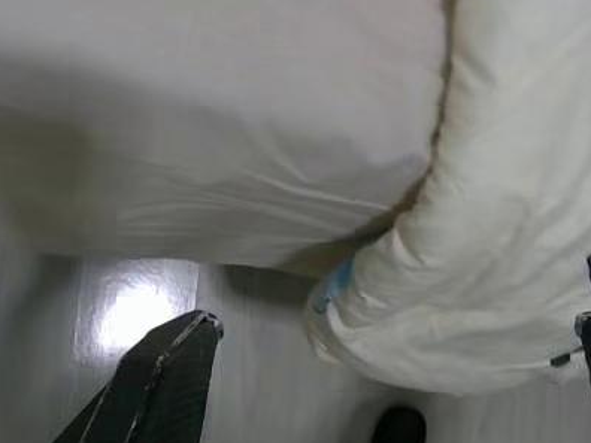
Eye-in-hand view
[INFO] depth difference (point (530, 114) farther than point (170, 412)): 18.7 centimeters
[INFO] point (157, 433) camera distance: 8.2 centimeters
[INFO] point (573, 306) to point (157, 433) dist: 30.0 centimeters
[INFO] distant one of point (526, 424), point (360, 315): point (526, 424)
